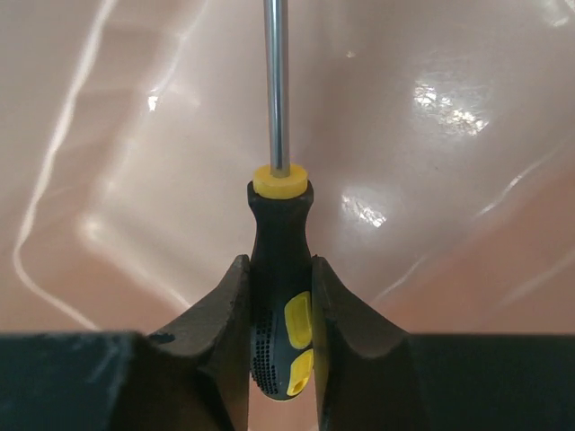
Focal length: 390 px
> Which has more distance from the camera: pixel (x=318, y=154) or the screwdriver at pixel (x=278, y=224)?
pixel (x=318, y=154)
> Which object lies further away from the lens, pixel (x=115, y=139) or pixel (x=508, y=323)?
pixel (x=115, y=139)
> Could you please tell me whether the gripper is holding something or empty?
Holding something
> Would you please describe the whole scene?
A dark gripper holds a screwdriver by its black and yellow handle, with the metal shaft pointing towards the top of the photo. Behind it is a smooth, shiny, pinkish-beige surface with bright reflections.
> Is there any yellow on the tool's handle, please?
Yes, the handle has yellow parts.
